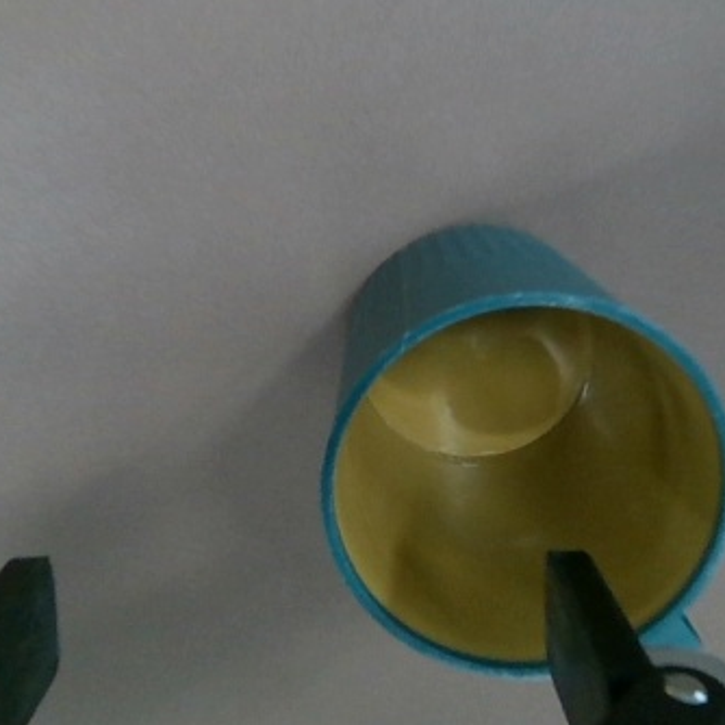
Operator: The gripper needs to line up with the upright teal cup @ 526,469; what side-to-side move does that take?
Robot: Right 6.1 cm
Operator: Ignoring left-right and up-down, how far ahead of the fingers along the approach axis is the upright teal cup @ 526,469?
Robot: 7.9 cm
